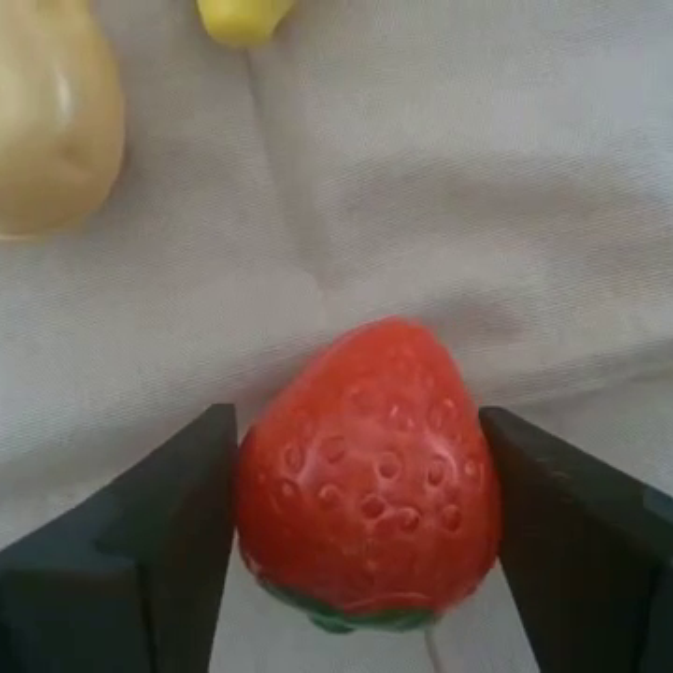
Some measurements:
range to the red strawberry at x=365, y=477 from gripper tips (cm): 2.2
